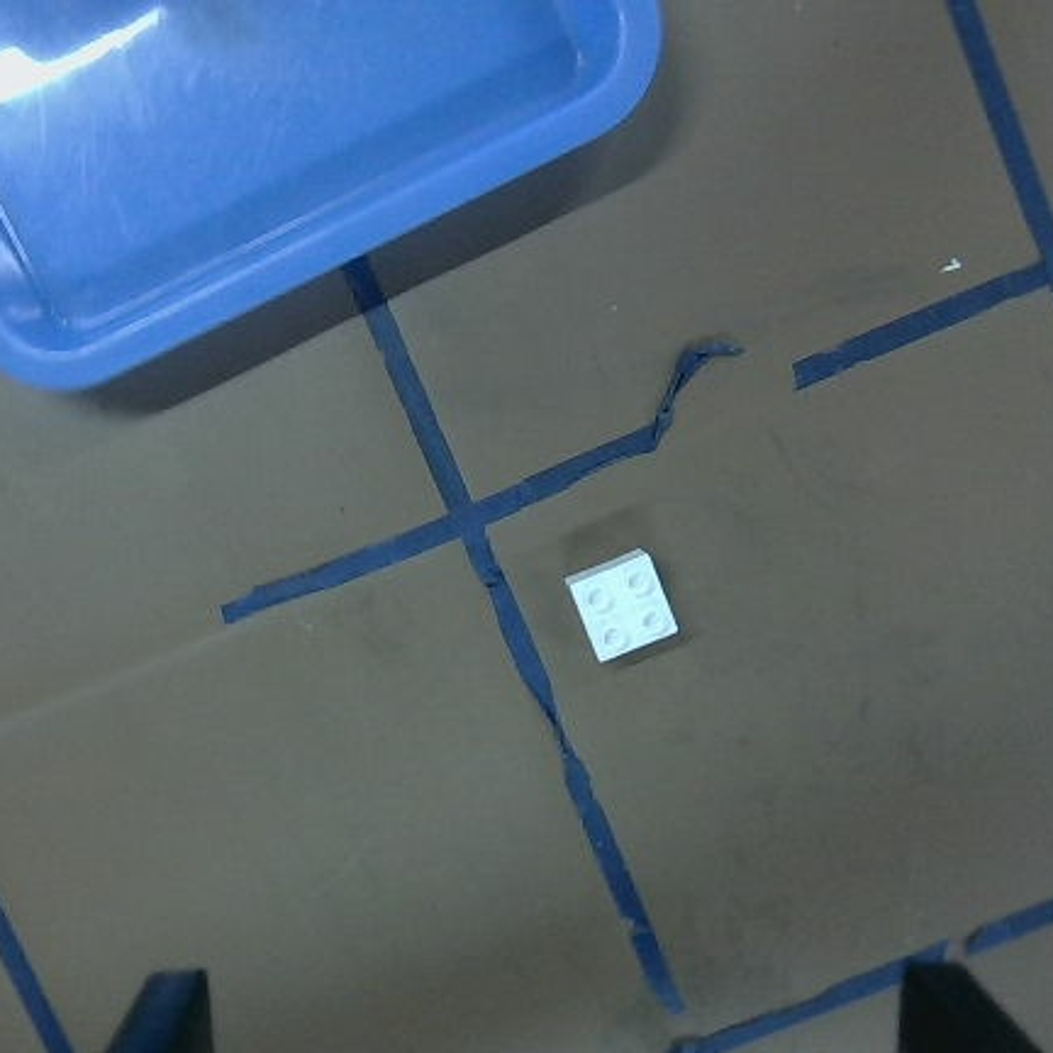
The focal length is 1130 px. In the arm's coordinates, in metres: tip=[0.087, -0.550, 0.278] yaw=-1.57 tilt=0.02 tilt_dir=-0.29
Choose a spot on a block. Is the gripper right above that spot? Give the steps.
Block: pixel (625, 610)
Where the gripper would land: (494, 667)
Offset right in the image ≈ 0.049 m
Offset up in the image ≈ 0.023 m
Image right, in the arm's axes = (cos(yaw), sin(yaw)) = (cos(-1.57), sin(-1.57)) = (0.001, -1.000)
Image up, in the arm's axes = (-sin(yaw), cos(yaw)) = (1.000, 0.001)
Move = offset right × image right + offset up × image up = 0.049 × (0.001, -1.000) + 0.023 × (1.000, 0.001) = (0.023, -0.049) m
Target = tip + move = (0.087, -0.550) + (0.023, -0.049) = (0.110, -0.599) m
Distance to move = √(0.023² + (-0.049)²) = 0.054 m
Lined up (within 0.02 m)? 0.054 ≥ 0.02, so no
